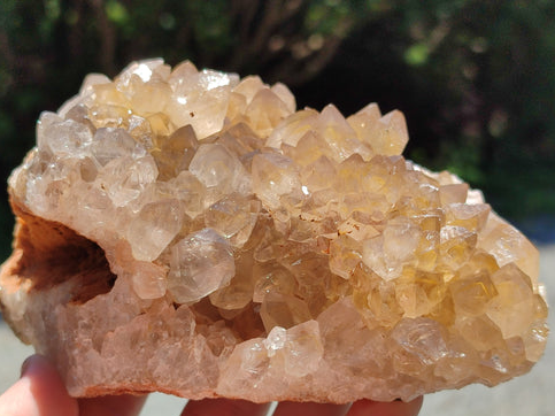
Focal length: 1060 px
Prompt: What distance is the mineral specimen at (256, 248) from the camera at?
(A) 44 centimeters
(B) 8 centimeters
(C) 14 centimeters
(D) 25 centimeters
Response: D

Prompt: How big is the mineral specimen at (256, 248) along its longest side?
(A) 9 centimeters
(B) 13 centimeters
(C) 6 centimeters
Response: B

